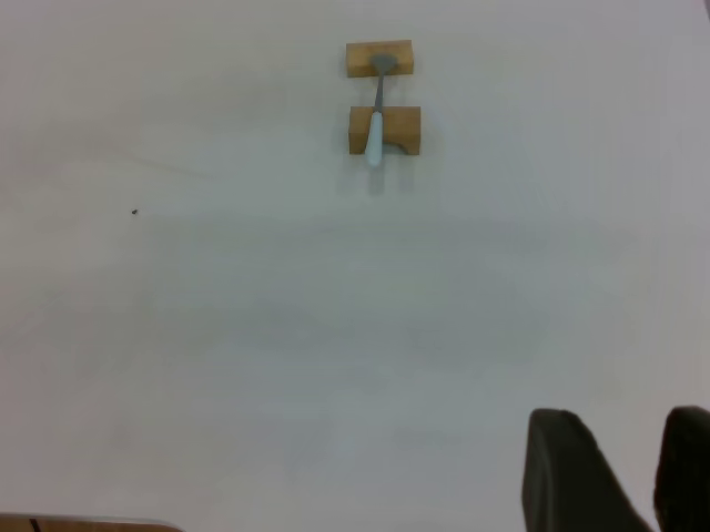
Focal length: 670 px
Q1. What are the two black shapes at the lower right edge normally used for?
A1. They are gripper fingers, used for grasping and holding objects.

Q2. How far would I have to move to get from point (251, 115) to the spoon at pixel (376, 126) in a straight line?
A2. Approx. 0.122 m.

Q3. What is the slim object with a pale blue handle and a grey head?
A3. It is a small utensil that looks like a spoon or spatula.

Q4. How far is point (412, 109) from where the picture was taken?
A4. Approx. 0.583 m.

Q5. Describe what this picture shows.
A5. A small utensil with a light blue handle rests across two wooden blocks on a mostly empty whitish surface, with two black gripper fingers at the lower right.

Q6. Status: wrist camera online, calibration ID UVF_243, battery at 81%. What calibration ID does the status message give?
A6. The calibration ID is UVF_243.

